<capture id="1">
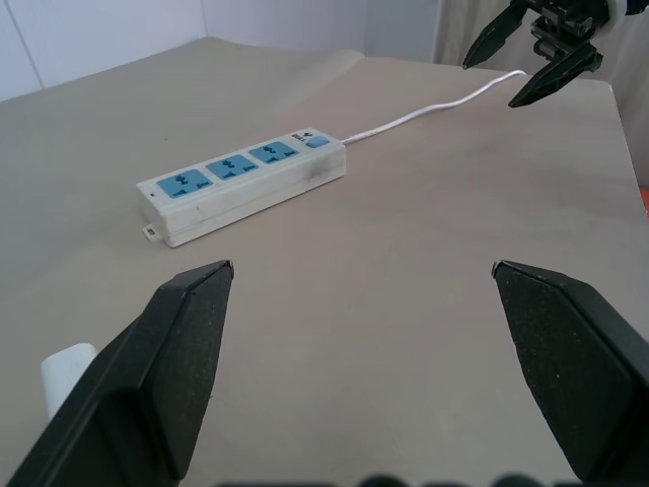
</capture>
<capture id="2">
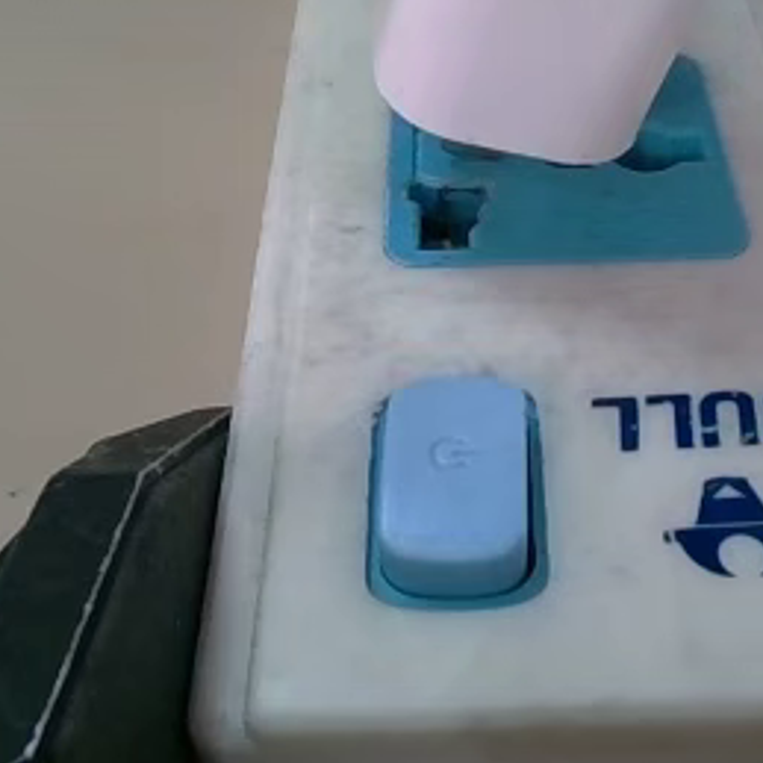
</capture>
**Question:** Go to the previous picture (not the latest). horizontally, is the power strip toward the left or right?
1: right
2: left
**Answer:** 2

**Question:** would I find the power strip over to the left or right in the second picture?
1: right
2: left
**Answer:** 1

